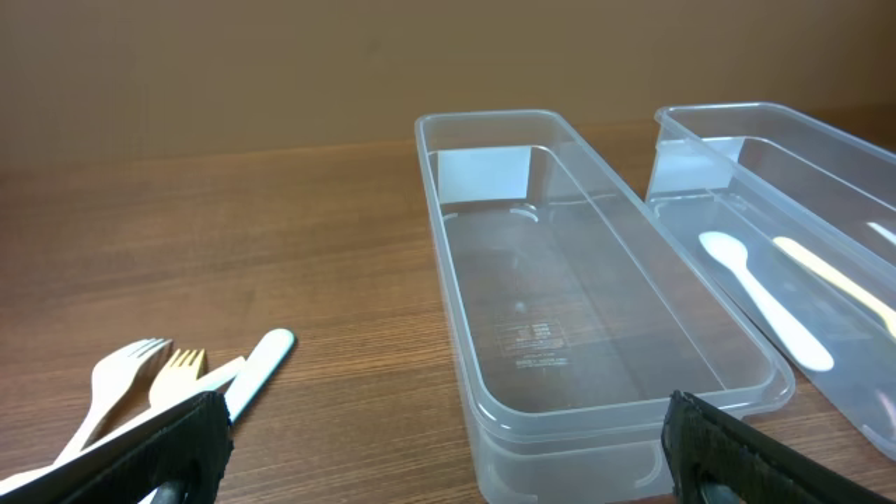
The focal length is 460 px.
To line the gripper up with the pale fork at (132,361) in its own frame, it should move 20.5 cm to the left and 12.0 cm down.
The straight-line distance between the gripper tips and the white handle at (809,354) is 31.4 cm.
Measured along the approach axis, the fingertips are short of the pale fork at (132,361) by 16.0 cm.
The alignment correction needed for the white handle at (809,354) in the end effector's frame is 23.9 cm to the right and 11.8 cm down.
